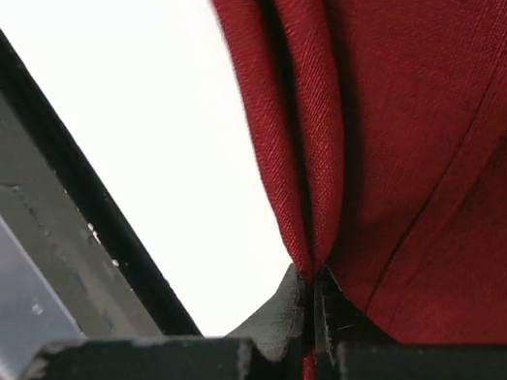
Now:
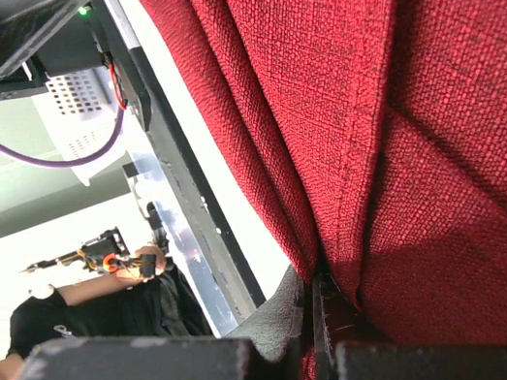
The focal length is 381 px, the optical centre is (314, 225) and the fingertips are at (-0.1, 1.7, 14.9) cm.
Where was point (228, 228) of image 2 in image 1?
[135, 257]
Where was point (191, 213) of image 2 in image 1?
[54, 248]
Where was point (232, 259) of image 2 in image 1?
[135, 294]
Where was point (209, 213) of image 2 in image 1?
[101, 243]
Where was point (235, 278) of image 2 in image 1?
[132, 318]
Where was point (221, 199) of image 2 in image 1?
[140, 222]
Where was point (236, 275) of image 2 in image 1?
[136, 313]
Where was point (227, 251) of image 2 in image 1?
[128, 285]
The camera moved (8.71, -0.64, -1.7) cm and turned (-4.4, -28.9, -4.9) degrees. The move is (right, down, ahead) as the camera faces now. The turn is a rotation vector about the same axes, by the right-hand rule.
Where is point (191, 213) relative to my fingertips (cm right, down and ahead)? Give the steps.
Match in image 1: (54, 248)
Lens distortion: small
Without the rotation = (54, 248) rotated by (4.4, 28.9, 4.9) degrees = (278, 206)
Parallax in x = 278 - 191 = 87 px
Pixels from centre = 278 - 314 = -36 px
Depth = (focal length × move right - pixels from centre × move ahead) / parallax = (381 × 8.71 - (-36) × (-1.7)) / 87 = (3318.51 - 61.2) / 87 = 3257.31 / 87 = 37.4 cm
Right of the camera = (x - centre x) × depth / focal length = (191 - 314) × 37.4 / 381 = -12.1 cm
Down from the camera = (y - centre y) × depth / focal length = (213 - 225) × 37.4 / 381 = -1.2 cm
From the fingertips = (right, down, depth) - fingertips = (-12.1, -1.2, 37.4) - (-0.1, 1.7, 14.9) = (-12.0, -2.9, 22.5) cm
Would closing now pinch that exact spot? no
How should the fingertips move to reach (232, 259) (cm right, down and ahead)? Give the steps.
Match in image 1: (135, 294)
Lens distortion: small
Without the rotation = (135, 294) rotated by (4.4, 28.9, 4.9) degrees = (336, 252)
Parallax in x = 336 - 232 = 104 px
Pixels from centre = 336 - 314 = 22 px
Depth = (focal length × move right - pixels from centre × move ahead) / parallax = (381 × 8.71 - 22 × (-1.7)) / 104 = (3318.51 - (-37.4)) / 104 = 3355.91 / 104 = 32.3 cm
Right of the camera = (x - centre x) × depth / focal length = (232 - 314) × 32.3 / 381 = -7.0 cm
Down from the camera = (y - centre y) × depth / focal length = (259 - 225) × 32.3 / 381 = 2.9 cm
From the fingertips = (right, down, depth) - fingertips = (-7.0, 2.9, 32.3) - (-0.1, 1.7, 14.9) = (-6.9, 1.2, 17.4) cm
Would closing now pinch that exact spot? no
